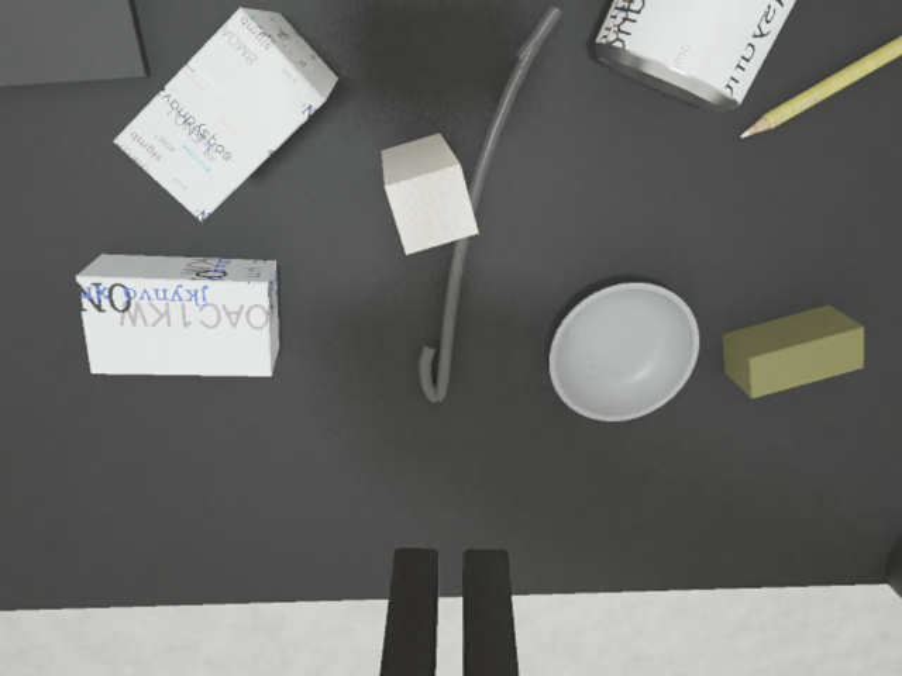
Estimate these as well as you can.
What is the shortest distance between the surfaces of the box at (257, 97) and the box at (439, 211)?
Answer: 3.6 cm
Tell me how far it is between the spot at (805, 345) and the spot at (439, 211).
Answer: 22.1 cm
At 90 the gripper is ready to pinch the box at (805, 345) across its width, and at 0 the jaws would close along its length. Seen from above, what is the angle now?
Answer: 15 degrees
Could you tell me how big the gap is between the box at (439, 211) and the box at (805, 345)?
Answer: 17.4 cm
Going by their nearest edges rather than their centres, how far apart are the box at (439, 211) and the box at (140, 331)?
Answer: 6.7 cm
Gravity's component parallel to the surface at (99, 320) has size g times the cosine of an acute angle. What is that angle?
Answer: 90 degrees
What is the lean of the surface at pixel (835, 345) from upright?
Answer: 90 degrees
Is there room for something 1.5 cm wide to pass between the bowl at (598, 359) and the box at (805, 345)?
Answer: yes
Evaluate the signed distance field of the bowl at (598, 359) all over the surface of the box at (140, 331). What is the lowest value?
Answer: 14.1 cm
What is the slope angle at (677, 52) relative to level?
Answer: 22 degrees
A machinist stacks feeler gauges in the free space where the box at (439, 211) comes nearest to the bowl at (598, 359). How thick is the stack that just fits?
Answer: 8.3 cm
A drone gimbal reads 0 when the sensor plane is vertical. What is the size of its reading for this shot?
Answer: 65 degrees
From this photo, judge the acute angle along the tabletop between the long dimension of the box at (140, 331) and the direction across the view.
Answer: 4 degrees
